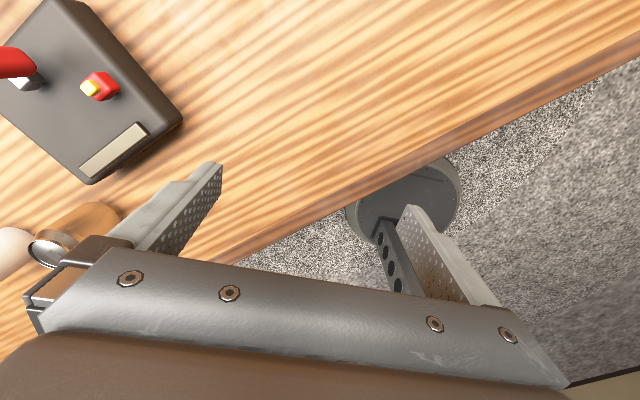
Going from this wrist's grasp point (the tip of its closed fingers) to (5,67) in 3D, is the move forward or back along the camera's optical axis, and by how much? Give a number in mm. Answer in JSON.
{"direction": "forward", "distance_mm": 67}

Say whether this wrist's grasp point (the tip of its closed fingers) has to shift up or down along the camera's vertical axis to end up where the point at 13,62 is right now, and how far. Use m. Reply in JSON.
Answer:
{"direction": "up", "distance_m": 0.123}

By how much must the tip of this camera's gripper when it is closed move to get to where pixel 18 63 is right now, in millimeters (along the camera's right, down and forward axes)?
(-274, -124, 77)

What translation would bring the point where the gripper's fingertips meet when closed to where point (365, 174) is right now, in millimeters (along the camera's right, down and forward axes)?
(73, -39, 235)

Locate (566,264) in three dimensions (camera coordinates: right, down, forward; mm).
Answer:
(1676, 438, 1704)

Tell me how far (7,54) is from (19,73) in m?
0.01

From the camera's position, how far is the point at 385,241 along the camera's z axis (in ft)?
3.53

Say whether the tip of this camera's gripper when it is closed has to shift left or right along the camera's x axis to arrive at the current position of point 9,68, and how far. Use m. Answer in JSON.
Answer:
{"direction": "left", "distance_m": 0.274}

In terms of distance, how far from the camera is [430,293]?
11.4 centimetres

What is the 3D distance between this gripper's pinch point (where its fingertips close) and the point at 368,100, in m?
0.23

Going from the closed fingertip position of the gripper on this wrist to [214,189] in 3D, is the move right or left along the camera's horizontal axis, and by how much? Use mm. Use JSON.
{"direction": "left", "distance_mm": 54}

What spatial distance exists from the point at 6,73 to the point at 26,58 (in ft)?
0.09

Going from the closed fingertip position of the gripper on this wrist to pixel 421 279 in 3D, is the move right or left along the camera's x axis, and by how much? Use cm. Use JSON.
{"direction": "right", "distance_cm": 5.2}

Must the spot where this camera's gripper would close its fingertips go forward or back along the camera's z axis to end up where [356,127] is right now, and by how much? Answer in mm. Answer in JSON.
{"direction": "forward", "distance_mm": 199}

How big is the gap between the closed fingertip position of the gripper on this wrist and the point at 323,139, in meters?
0.22

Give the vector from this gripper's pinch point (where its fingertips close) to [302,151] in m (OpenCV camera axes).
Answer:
(-0.023, -0.070, 0.215)

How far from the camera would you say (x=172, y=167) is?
0.38 metres

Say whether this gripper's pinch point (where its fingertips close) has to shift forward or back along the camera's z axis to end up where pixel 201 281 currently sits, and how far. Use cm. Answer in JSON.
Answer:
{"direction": "back", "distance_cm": 9.6}

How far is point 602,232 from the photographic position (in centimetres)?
157.1

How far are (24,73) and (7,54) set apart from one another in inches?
0.65
